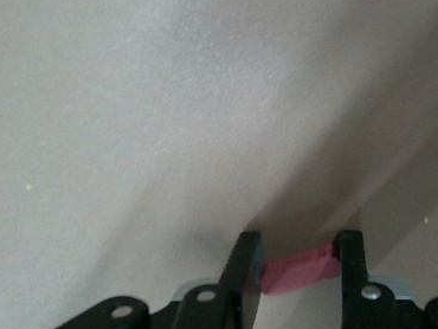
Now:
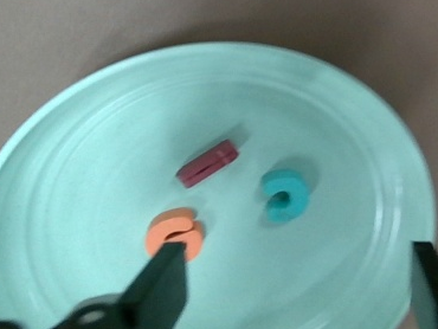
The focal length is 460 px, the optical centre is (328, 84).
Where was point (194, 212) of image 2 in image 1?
out of view
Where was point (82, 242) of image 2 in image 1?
out of view
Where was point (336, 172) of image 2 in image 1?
out of view
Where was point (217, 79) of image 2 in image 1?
out of view
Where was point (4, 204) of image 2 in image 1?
out of view
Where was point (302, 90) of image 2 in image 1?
out of view
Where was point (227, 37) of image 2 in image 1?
out of view
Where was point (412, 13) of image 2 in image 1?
out of view
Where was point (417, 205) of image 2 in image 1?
out of view
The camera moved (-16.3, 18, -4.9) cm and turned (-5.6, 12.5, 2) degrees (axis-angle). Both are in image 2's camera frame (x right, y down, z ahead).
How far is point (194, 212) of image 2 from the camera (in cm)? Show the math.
In image 1: out of view, so can't triangulate
Estimated depth ≈ 21.0 cm
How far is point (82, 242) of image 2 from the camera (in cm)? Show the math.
In image 1: out of view, so can't triangulate
Estimated depth ≈ 20.1 cm
